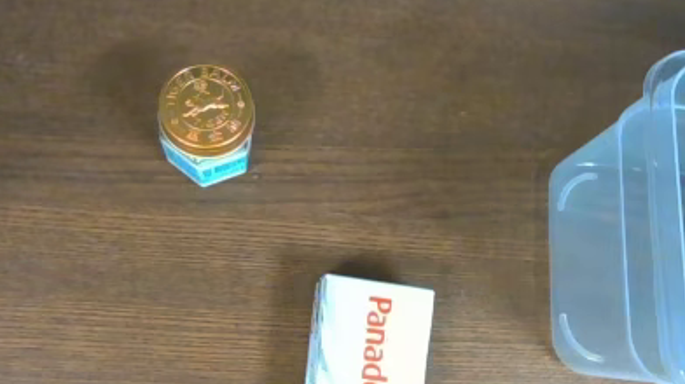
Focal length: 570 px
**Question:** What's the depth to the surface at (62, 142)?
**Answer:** That's 0.274 m.

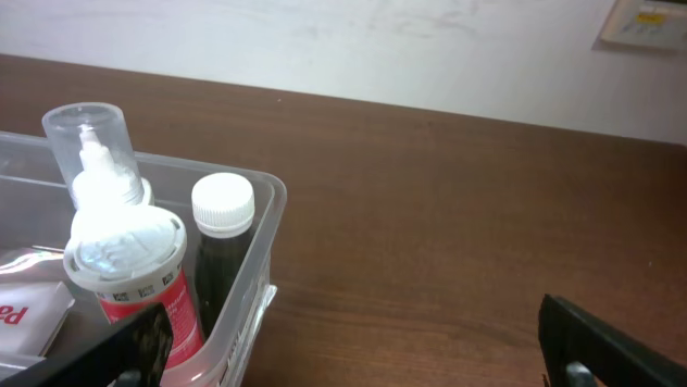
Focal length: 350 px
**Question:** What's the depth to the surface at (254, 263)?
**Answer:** That's 0.162 m.

